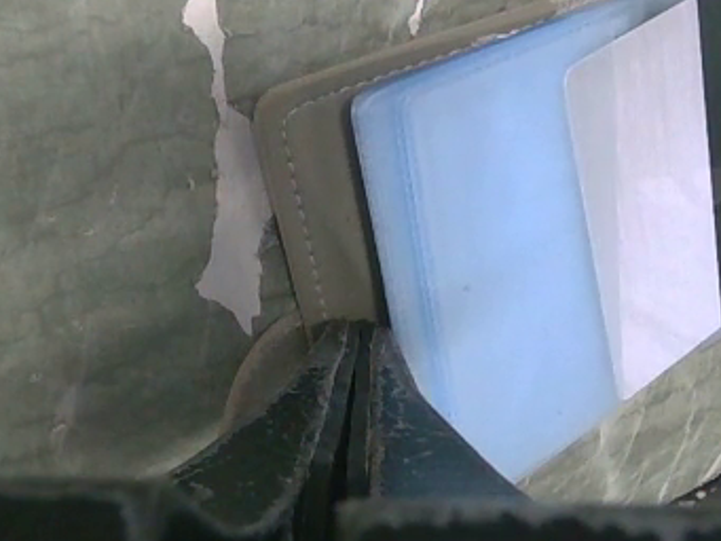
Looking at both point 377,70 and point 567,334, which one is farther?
point 567,334

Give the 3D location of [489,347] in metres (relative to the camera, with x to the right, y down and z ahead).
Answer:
(0.025, 0.015, 0.160)

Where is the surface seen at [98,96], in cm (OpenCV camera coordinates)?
(-3.7, -2.5, 11.8)

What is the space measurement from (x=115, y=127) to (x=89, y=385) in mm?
42

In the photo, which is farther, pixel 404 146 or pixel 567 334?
pixel 567 334

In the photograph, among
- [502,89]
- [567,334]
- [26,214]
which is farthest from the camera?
[567,334]

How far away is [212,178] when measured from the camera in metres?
0.132

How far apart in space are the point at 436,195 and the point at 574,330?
51mm

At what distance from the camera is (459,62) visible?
0.445ft

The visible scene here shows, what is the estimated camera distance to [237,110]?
129 mm

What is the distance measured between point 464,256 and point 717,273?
78 millimetres

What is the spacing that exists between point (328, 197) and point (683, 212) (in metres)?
0.085

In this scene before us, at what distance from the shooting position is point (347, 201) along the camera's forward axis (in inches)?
5.42

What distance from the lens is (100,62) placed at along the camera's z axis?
0.382 feet

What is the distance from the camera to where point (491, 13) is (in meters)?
0.146

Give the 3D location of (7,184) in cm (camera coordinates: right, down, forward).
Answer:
(-4.9, -1.2, 11.7)

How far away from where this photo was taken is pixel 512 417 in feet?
0.562

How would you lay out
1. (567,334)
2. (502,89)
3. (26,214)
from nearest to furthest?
(26,214), (502,89), (567,334)

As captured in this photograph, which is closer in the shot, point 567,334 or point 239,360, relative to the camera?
point 239,360

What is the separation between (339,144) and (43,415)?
0.209 feet

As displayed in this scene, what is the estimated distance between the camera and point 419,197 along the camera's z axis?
0.456 feet

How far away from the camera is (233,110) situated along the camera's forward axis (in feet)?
0.423
